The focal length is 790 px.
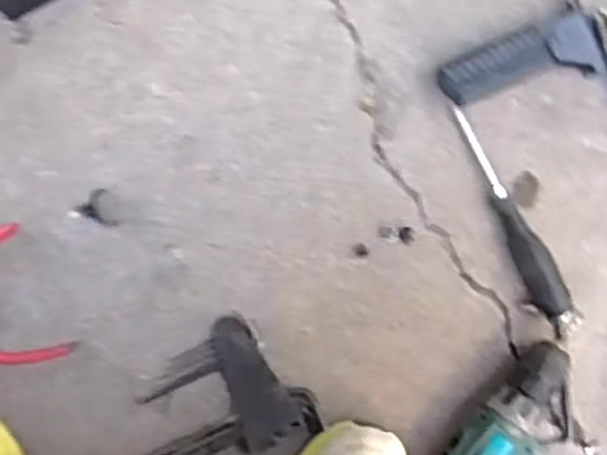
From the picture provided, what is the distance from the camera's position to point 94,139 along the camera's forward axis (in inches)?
25.69

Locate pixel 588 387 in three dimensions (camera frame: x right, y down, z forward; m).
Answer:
(0.250, 0.140, 0.654)

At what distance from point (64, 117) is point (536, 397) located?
432 millimetres

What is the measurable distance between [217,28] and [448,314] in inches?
11.51

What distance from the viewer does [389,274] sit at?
0.651 meters

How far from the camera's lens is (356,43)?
65.7cm

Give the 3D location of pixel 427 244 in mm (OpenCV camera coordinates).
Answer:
(105, 15, 652)

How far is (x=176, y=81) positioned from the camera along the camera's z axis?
654mm

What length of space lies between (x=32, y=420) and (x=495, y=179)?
0.419m

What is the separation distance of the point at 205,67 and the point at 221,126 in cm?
4.7

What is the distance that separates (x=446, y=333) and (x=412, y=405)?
0.068 meters

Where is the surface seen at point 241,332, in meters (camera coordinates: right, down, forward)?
(-0.048, 0.085, 0.639)

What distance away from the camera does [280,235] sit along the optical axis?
2.147ft

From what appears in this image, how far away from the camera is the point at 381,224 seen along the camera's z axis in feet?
2.140

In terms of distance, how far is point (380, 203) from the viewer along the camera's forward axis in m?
0.654

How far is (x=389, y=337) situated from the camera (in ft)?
2.140

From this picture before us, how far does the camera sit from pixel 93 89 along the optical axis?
2.143 feet

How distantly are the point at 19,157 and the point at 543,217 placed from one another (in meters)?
0.421
